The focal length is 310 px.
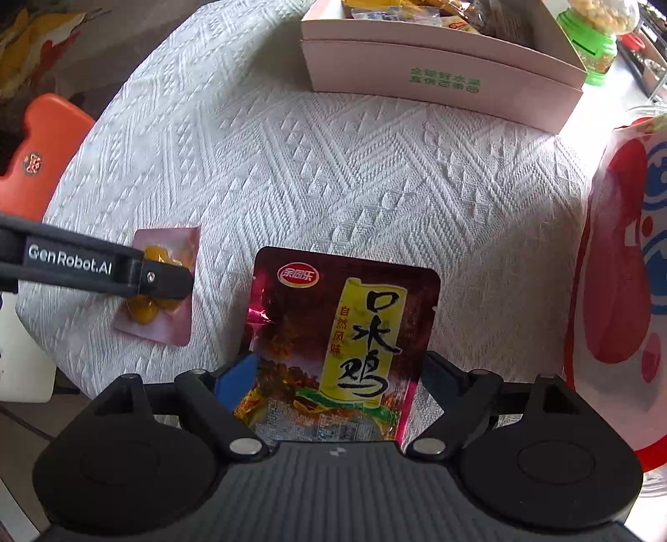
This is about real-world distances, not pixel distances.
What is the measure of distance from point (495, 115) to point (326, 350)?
20.8 centimetres

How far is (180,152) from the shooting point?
0.220 meters

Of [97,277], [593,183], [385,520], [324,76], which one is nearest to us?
[385,520]

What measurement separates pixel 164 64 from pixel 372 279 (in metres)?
0.387

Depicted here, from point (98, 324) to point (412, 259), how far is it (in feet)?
0.771

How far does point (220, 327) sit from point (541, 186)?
0.231 meters

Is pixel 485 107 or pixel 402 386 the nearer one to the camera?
pixel 402 386

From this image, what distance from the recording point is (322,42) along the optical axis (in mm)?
165

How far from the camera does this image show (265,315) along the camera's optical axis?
13.6 cm

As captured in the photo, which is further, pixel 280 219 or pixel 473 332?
pixel 280 219

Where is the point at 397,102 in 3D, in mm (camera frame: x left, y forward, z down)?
(-45, 203, -134)

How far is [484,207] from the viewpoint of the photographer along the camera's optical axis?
174 millimetres

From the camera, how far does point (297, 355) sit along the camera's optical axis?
131mm

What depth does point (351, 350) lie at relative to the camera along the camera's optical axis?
5.04 inches

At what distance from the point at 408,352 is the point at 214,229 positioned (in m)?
0.146

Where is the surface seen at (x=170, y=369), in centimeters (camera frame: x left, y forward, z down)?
(10.7, 17.2, 5.6)

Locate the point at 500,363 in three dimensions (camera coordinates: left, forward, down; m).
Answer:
(-0.089, 0.150, 0.045)

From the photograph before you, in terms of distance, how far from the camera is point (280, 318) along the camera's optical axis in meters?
0.135

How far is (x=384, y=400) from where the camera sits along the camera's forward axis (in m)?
0.123

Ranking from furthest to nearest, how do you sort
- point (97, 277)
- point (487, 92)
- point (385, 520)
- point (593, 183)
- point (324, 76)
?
point (324, 76), point (487, 92), point (593, 183), point (97, 277), point (385, 520)

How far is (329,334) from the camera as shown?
130 millimetres

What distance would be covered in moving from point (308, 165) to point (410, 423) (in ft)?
0.558

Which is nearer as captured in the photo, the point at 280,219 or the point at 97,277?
the point at 97,277
